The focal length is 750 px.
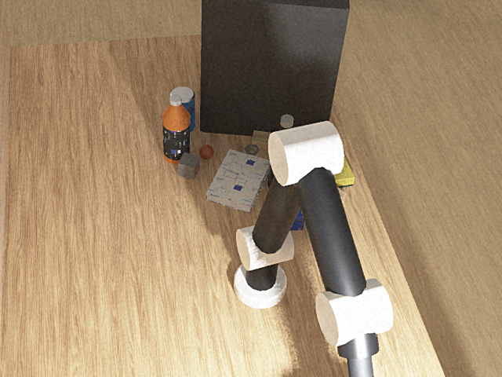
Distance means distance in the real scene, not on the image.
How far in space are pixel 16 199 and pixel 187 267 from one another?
0.475 m

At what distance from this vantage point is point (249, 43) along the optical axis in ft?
6.073

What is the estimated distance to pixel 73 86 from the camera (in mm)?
2175

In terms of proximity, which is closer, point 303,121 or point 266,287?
point 266,287

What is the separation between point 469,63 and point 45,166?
2.294 m

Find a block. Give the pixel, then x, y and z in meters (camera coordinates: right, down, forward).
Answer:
[189, 166], at (-0.158, -0.057, 1.924)

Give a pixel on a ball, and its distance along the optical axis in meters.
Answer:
[206, 151], 1.978 meters

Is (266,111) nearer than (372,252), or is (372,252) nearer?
(372,252)

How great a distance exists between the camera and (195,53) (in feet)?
7.602

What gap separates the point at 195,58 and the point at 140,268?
80.5cm

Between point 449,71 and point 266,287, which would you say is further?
point 449,71

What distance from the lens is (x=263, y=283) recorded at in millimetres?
1666

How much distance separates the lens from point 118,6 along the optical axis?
3.681 metres

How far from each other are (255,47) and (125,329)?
2.456 ft

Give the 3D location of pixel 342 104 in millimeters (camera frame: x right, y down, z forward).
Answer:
(400, -369, 3285)

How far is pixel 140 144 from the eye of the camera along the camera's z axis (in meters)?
2.029

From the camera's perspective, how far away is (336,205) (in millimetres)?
1240

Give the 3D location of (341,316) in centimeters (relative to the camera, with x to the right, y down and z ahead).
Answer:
(14.6, 20.6, 121.4)

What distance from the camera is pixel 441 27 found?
3730mm
